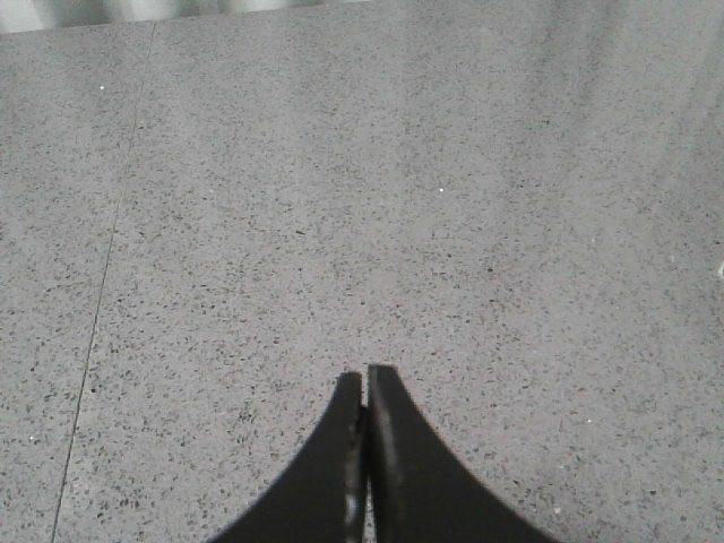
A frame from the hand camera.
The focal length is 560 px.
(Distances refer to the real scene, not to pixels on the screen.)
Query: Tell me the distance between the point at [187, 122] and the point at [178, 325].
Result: ~21.4 cm
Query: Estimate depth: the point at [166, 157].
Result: ~43.6 cm
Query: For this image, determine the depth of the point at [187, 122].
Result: ~46.9 cm
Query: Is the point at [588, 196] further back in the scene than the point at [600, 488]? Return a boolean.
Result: true
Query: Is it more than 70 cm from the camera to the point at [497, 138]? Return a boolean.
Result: false
